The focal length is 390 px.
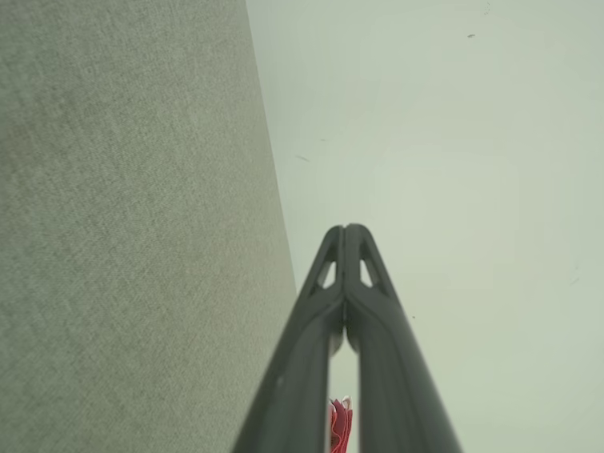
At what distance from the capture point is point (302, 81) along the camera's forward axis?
0.55 m

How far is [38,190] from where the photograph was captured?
0.521ft

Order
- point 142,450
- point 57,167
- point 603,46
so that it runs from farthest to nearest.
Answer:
point 603,46, point 142,450, point 57,167

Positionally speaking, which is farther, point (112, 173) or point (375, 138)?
point (375, 138)

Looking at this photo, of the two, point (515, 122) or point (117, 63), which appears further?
point (515, 122)

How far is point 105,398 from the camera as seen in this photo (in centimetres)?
19.8

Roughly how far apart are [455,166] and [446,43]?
0.17 m

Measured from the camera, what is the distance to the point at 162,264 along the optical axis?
0.24m

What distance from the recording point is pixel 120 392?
0.688 ft

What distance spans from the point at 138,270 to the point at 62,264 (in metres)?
0.05

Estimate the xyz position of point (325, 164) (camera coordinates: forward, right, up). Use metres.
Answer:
(0.594, 0.037, 0.096)

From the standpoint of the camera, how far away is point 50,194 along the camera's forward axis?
0.16 m

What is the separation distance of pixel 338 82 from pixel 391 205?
0.644 feet

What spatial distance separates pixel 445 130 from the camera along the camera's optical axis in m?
0.53

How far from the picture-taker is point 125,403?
0.697ft

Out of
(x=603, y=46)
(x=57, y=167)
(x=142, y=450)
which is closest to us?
(x=57, y=167)

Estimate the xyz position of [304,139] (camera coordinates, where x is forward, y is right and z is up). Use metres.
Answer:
(0.587, 0.005, 0.132)

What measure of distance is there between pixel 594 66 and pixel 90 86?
0.56 meters

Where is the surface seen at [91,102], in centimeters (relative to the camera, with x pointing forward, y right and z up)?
(18.5, -9.6, 5.7)

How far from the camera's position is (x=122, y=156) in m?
0.21

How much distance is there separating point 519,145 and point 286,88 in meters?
0.34

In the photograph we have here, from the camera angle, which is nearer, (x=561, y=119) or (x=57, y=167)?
(x=57, y=167)
